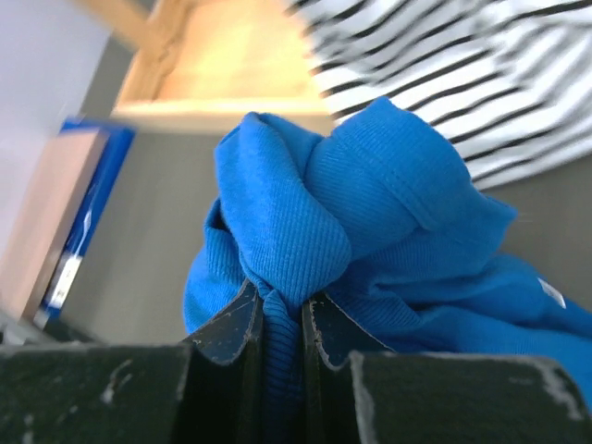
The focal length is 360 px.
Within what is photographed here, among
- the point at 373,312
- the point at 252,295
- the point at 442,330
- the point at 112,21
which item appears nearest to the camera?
the point at 252,295

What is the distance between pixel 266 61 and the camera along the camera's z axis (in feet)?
1.51

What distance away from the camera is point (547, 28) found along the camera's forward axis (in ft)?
0.78

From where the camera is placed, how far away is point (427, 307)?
0.17 meters

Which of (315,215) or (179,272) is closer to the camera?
(315,215)

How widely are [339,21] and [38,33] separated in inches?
29.16

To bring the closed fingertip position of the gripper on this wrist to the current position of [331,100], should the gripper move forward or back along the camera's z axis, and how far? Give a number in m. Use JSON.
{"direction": "forward", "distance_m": 0.135}

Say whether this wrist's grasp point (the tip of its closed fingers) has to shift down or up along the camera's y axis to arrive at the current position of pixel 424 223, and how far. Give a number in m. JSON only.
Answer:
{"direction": "up", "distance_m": 0.021}

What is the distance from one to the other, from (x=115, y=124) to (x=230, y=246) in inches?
23.05

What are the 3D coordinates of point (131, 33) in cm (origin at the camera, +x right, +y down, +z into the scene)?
(-22.9, -26.7, 50.1)

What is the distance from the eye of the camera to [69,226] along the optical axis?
571 millimetres

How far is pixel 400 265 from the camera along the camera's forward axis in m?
0.15

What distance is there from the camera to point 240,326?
86 millimetres

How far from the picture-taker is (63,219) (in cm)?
56.4

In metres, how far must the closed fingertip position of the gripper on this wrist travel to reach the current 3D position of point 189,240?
0.33

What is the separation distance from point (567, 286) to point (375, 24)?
0.22 m

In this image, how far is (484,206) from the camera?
0.526 feet

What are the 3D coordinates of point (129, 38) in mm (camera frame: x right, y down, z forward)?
(-234, -261, 502)

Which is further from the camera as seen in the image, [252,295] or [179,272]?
[179,272]

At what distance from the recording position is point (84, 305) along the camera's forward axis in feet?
1.72

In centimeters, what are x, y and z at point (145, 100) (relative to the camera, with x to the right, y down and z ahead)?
(-23.1, -19.1, 55.3)

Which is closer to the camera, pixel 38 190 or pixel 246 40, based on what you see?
pixel 246 40

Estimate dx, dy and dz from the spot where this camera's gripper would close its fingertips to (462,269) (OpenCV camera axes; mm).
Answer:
(80, 0, 15)

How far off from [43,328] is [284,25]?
573 mm

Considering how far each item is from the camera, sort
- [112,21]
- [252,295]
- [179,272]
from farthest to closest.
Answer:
[112,21]
[179,272]
[252,295]

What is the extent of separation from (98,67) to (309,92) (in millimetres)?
533

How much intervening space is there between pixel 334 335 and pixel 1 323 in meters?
0.71
